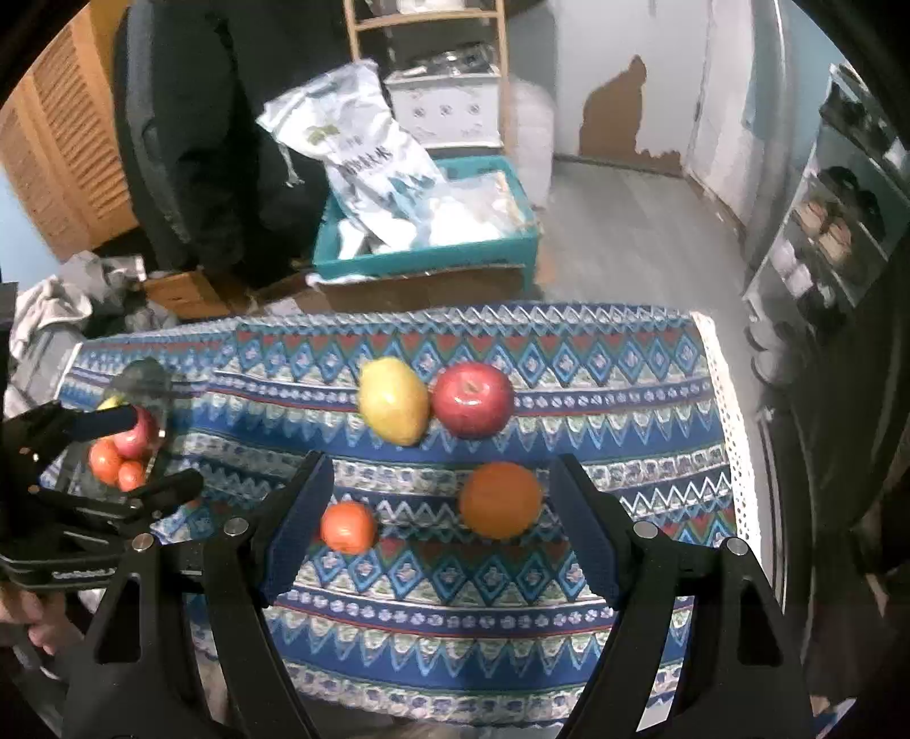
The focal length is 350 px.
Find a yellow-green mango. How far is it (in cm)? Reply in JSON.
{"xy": [394, 401], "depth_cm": 29.5}
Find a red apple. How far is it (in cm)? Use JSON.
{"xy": [472, 399], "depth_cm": 28.8}
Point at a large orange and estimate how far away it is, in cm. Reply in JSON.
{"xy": [501, 501], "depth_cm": 24.7}
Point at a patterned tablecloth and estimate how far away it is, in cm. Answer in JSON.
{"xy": [569, 353], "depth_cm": 35.1}
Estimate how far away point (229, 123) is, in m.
0.406
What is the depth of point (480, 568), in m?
0.260
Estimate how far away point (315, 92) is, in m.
0.406
